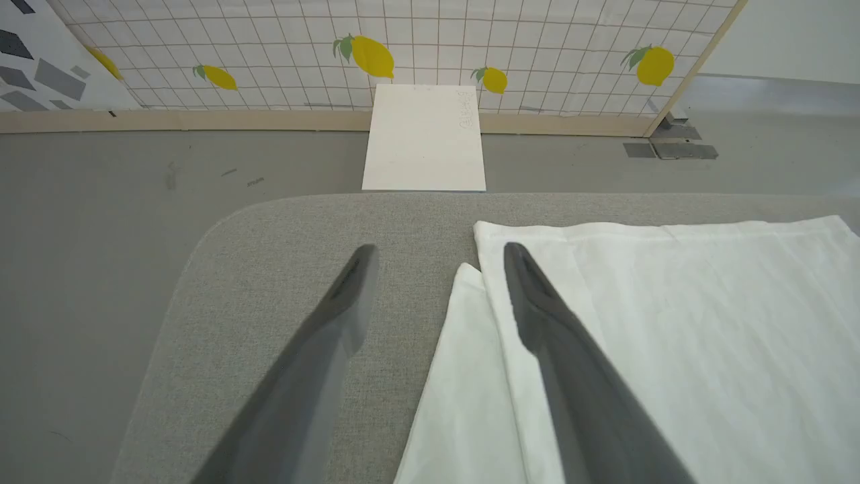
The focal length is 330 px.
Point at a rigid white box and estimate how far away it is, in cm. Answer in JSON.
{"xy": [424, 134], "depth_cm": 65.7}
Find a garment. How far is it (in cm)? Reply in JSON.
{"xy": [672, 322], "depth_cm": 24.1}
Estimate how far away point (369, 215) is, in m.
0.309
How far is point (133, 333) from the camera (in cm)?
59.9
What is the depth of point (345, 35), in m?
0.640
